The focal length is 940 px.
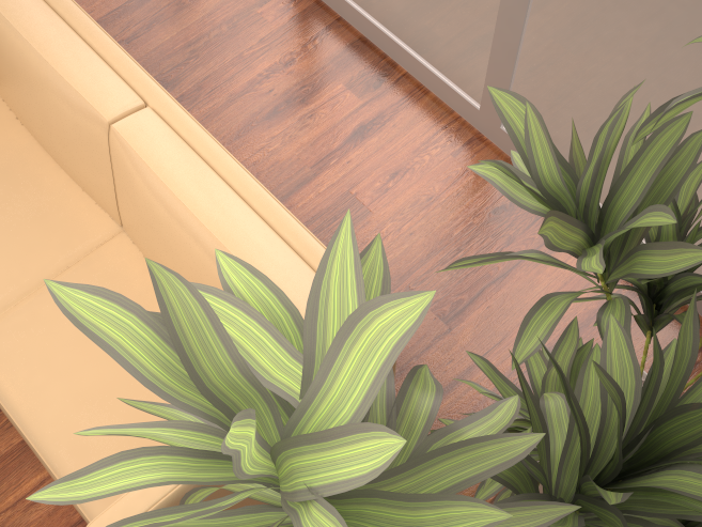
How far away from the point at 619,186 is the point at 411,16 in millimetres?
1760

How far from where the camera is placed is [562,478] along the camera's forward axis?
1744 millimetres

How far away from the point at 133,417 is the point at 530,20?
162cm

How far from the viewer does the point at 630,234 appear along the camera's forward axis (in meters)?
1.87

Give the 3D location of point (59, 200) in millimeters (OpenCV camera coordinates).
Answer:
(-892, -194, 2845)

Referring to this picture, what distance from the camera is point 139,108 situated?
2508 millimetres

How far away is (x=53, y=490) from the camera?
1.02m

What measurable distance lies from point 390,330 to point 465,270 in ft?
7.79

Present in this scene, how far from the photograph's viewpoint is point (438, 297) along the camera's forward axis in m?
3.14

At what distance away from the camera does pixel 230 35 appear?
3.69 metres

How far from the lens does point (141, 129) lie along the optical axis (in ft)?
8.02

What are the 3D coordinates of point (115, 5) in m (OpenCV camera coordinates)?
(-0.94, -1.03, 3.77)

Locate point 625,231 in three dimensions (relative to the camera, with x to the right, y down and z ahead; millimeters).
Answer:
(470, -53, 1667)

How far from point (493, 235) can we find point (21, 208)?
1.54 m

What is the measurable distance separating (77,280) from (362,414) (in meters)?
2.01

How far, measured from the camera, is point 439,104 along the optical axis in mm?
3522

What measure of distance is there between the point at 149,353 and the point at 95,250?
1.87 m

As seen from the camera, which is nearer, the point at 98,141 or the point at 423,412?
the point at 423,412

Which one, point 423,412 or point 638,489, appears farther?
point 638,489

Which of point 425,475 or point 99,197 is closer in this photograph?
point 425,475

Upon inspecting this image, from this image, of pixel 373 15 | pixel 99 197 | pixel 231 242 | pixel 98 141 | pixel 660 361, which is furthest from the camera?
pixel 373 15

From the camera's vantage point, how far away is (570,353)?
2183 mm

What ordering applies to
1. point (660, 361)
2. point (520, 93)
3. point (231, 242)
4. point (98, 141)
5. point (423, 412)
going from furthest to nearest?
point (520, 93), point (98, 141), point (231, 242), point (660, 361), point (423, 412)
